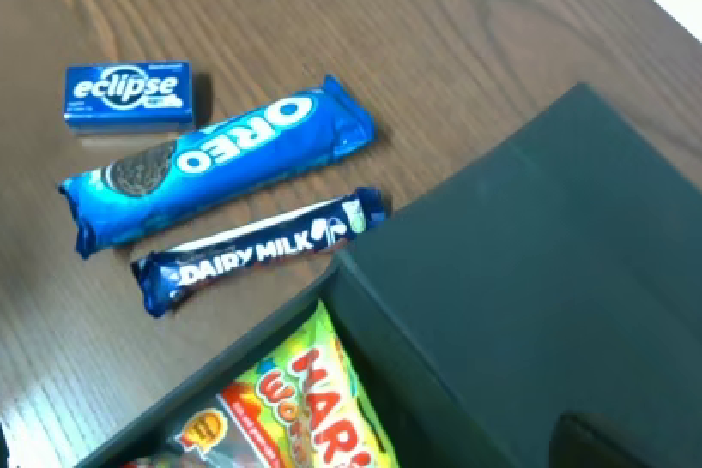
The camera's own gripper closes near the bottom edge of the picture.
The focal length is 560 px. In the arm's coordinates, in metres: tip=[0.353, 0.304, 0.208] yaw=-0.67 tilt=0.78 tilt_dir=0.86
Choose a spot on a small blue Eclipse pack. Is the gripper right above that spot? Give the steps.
Small blue Eclipse pack: at (127, 98)
Spot straight below the gripper: (255, 455)
Offset right in the image ≈ -0.080 m
Offset up in the image ≈ 0.202 m
Image right, in the arm's axes = (cos(yaw), sin(yaw)) = (cos(-0.67), sin(-0.67)) = (0.784, -0.621)
Image up, in the arm's axes = (-sin(yaw), cos(yaw)) = (0.621, 0.784)
Move = offset right * image right + offset up * image up = -0.080 * (0.784, -0.621) + 0.202 * (0.621, 0.784) = (0.063, 0.208) m
New position = tip + move = (0.353, 0.304) + (0.063, 0.208) = (0.416, 0.512) m
Length of the move = sqrt(0.063^2 + 0.208^2) = 0.217 m
Lined up (within 0.02 m)? 0.217 >= 0.02, so no
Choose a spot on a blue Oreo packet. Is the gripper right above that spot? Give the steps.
Blue Oreo packet: at (134, 196)
Spot straight below the gripper: (255, 455)
Offset right in the image ≈ -0.066 m
Offset up in the image ≈ 0.130 m
Image right, in the arm's axes = (cos(yaw), sin(yaw)) = (cos(-0.67), sin(-0.67)) = (0.784, -0.621)
Image up, in the arm's axes = (-sin(yaw), cos(yaw)) = (0.621, 0.784)
Move = offset right * image right + offset up * image up = -0.066 * (0.784, -0.621) + 0.130 * (0.621, 0.784) = (0.029, 0.143) m
New position = tip + move = (0.353, 0.304) + (0.029, 0.143) = (0.382, 0.447) m
Length of the move = sqrt(0.029^2 + 0.143^2) = 0.146 m
Lined up (within 0.02 m)? 0.146 >= 0.02, so no
